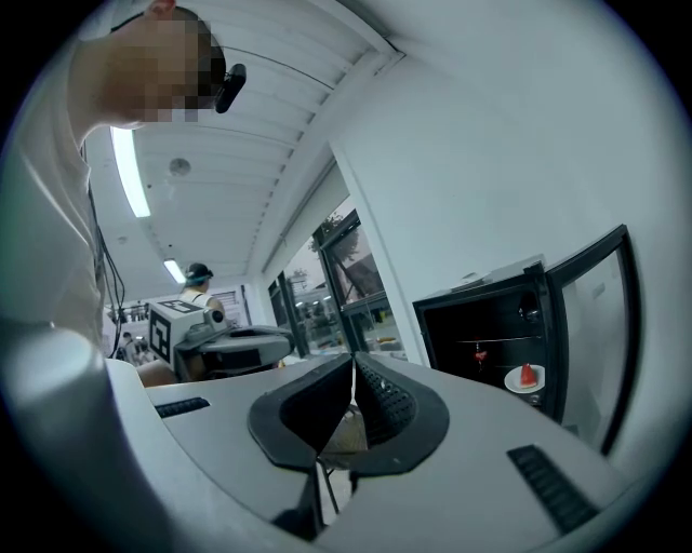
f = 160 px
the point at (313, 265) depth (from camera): 191.5 cm.
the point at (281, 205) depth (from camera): 174.5 cm.
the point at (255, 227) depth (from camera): 225.3 cm.
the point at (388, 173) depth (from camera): 85.1 cm.
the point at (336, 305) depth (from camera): 163.9 cm.
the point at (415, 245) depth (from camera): 81.4 cm.
